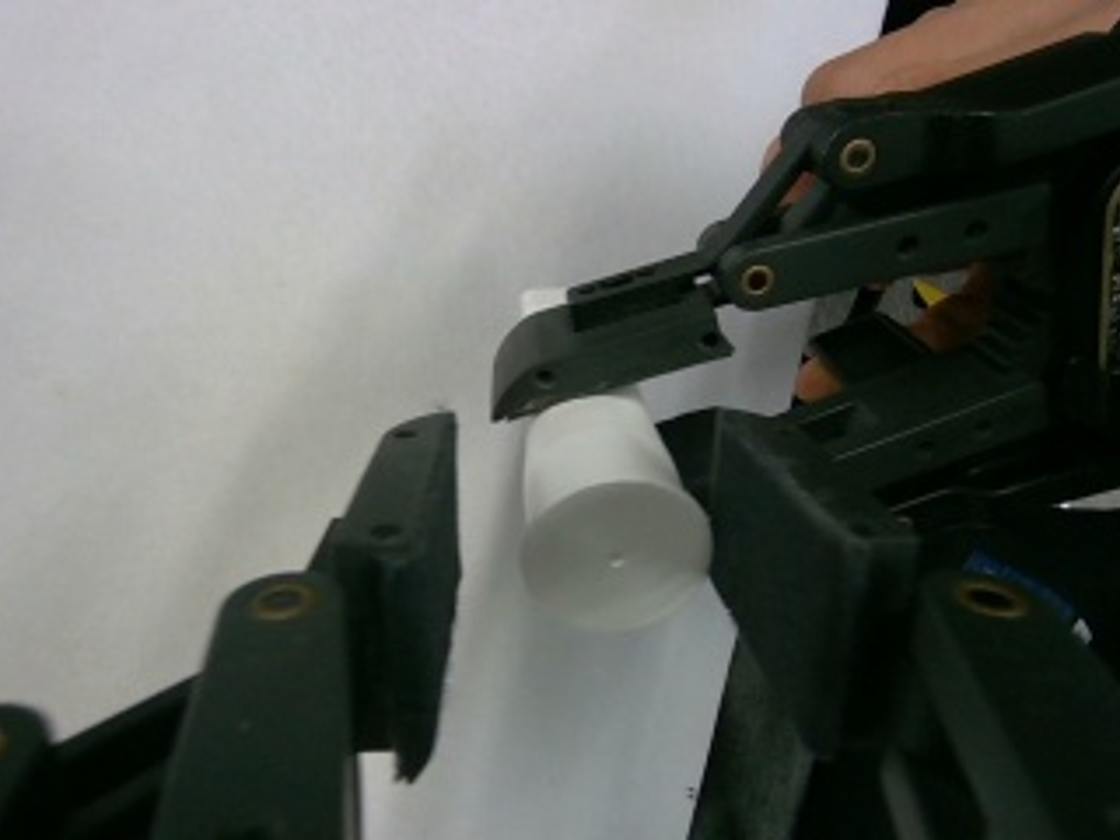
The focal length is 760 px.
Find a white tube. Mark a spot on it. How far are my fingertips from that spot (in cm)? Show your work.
Where the fingertips would meet: pixel (589, 470), depth ≈ 11.4 cm
White tube: pixel (614, 551), depth ≈ 11.0 cm
Forward = object depth - fingertip depth = 11.0 - 11.4 = -0.4 cm
Right of the fingertips ≈ 0.3 cm
Down from the fingertips ≈ 1.2 cm
Total distance = √(forward² + right² + down²) = √((-0.4)² + 0.3² + 1.2²) = 1.3 cm
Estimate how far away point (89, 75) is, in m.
0.208
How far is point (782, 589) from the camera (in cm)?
8.0
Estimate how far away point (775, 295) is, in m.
0.122
